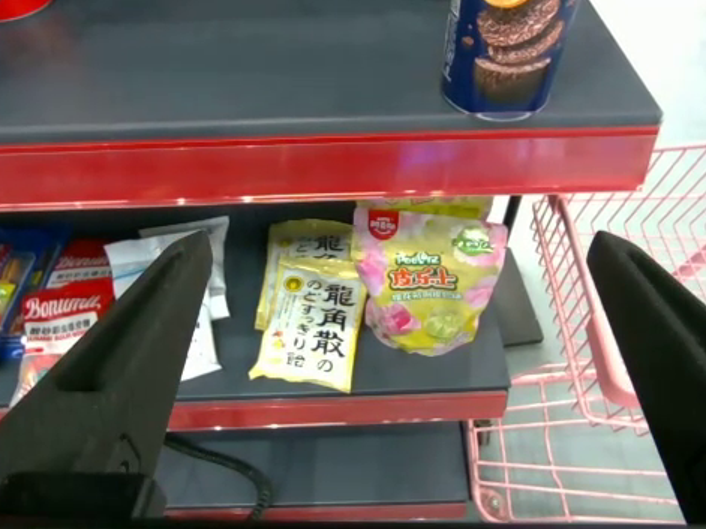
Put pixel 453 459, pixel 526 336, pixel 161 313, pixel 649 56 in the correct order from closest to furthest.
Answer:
pixel 161 313
pixel 453 459
pixel 526 336
pixel 649 56

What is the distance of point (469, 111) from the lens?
0.290m

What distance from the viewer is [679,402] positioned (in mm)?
89

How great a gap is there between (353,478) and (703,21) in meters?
2.449

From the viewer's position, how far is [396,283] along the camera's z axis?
1.902 ft

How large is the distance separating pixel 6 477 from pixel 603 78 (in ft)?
1.146

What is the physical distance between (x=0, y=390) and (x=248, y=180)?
22.16 inches

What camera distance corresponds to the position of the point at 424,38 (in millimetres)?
350

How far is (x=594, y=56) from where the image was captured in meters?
0.323

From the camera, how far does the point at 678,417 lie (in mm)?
89

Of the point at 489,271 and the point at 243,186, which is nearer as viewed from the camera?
the point at 243,186

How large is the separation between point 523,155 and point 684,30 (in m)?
2.426

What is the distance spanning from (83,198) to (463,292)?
1.322ft

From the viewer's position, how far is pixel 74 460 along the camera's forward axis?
6.8cm

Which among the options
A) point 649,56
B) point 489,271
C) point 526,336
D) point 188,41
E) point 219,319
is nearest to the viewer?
point 188,41

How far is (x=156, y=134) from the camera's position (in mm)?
292

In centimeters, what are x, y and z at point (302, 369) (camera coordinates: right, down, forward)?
(-6.6, 13.4, 62.6)

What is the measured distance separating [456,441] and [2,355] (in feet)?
2.549

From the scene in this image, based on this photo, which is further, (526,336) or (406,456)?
(526,336)

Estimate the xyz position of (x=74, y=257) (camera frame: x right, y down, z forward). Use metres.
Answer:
(-0.430, -0.011, 0.758)

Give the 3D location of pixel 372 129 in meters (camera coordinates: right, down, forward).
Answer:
(0.011, -0.080, 0.291)

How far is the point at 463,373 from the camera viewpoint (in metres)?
0.635

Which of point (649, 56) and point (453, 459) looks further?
point (649, 56)
